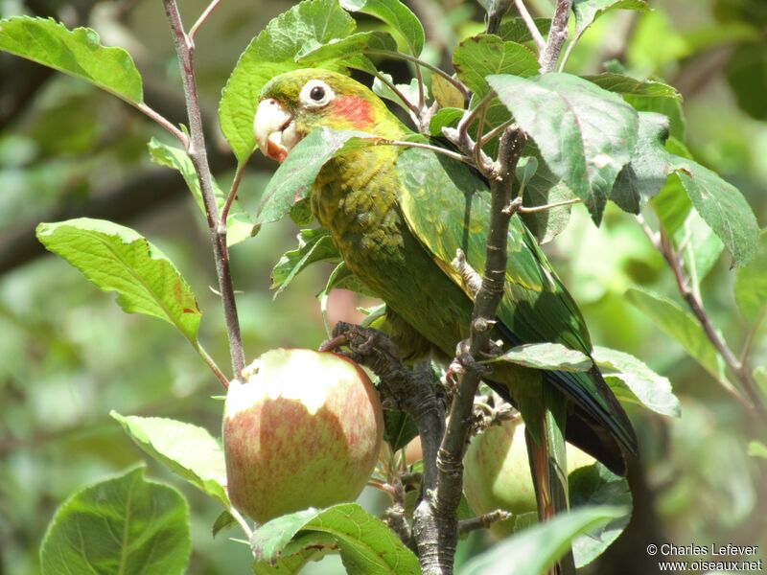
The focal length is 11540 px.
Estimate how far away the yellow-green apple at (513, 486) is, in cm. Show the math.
Endpoints: (492, 533), (587, 455)
Actual span ≈ 4.7 cm
Apparent span = √((587 - 492)² + (533 - 455)²) = 123 px
Depth = focal length × actual span / apparent span = 11540 × 4.7 / 123 = 441.0 cm
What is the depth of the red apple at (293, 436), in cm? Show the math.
Endpoints: (278, 348), (278, 517)
Actual span ≈ 6.3 cm
Apparent span = 517 - 348 = 169 px
Depth = focal length × actual span / apparent span = 11540 × 6.3 / 169 = 430.2 cm
